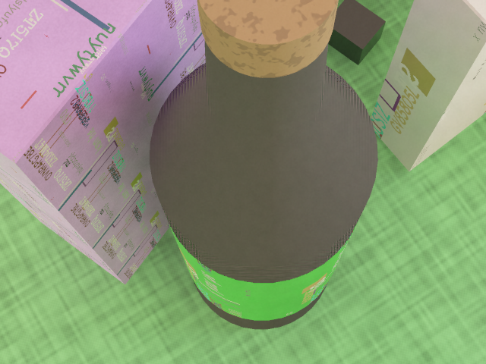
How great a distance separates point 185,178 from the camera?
0.26 metres

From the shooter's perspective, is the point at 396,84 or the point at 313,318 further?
the point at 313,318

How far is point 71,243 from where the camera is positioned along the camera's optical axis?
0.46 meters

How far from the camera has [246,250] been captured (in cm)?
27.0

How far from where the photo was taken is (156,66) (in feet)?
0.99

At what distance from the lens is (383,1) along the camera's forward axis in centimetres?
50.6

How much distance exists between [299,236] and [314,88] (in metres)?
0.07

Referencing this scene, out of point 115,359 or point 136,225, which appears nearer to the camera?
point 136,225

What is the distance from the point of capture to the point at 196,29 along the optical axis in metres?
0.32

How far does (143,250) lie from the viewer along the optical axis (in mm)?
449

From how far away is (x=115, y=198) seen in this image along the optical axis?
0.35 meters

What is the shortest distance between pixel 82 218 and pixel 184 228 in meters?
0.07

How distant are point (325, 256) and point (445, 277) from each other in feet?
0.60

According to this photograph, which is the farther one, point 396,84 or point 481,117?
point 481,117

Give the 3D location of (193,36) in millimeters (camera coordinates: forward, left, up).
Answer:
(317, 18, 54)

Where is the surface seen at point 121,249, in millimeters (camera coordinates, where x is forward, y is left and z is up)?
(410, 58, -32)

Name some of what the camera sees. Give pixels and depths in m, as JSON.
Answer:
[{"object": "block", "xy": [355, 30], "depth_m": 0.477}]

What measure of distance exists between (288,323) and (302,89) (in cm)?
26.8
